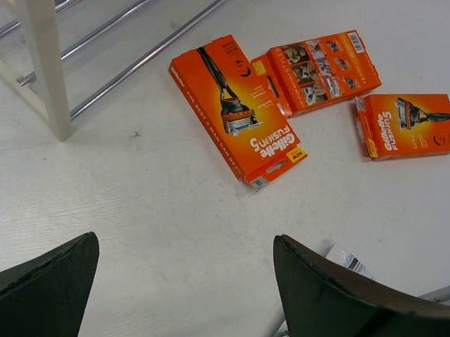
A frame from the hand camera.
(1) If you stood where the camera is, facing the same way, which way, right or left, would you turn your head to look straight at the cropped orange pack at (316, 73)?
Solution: right
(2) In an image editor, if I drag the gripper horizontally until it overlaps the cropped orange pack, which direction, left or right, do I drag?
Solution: right
